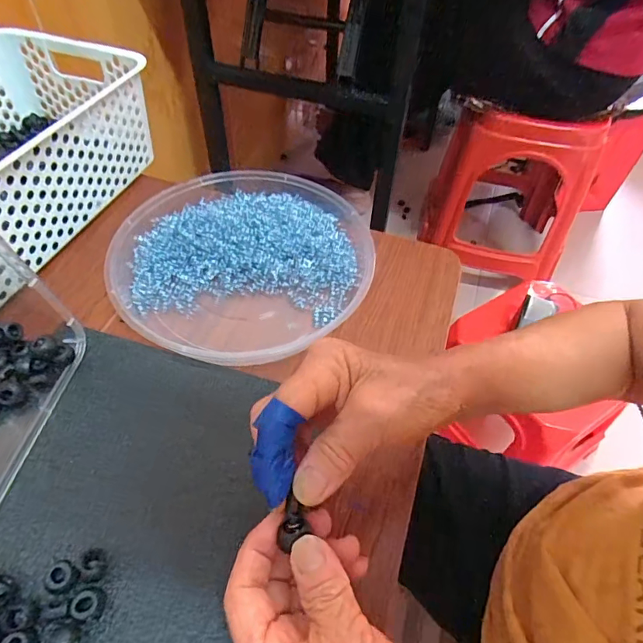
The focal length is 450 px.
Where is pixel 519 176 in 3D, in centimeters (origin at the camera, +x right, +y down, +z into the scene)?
(56.2, -41.0, 128.2)

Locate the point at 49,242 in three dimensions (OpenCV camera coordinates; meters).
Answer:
(-0.257, -0.074, 0.427)

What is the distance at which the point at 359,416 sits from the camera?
219 mm

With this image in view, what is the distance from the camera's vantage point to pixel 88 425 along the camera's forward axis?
33.5 cm

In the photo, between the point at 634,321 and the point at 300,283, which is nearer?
the point at 634,321

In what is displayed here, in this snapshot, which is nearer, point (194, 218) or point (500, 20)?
point (194, 218)

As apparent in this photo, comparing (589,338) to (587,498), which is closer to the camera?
(589,338)

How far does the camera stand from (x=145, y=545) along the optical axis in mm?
283

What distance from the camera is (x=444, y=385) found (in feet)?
0.785

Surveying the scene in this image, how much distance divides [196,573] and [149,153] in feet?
1.463

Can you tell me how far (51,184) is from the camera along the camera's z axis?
0.407m

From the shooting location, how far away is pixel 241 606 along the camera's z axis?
20.2 centimetres

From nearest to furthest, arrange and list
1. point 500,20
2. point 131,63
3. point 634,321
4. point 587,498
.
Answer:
point 634,321 → point 587,498 → point 131,63 → point 500,20

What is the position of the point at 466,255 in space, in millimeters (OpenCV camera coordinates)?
(341, -156, 1065)

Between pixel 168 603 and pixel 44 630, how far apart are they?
65mm

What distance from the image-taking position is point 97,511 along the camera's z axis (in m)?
0.297

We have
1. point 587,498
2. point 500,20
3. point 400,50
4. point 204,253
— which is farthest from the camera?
point 400,50

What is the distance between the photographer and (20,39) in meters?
0.503

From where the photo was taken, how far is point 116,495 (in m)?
0.304

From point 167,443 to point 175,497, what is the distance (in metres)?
0.041

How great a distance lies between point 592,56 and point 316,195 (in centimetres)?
60.1

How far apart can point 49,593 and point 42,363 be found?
6.13 inches

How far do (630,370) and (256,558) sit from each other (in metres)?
0.281
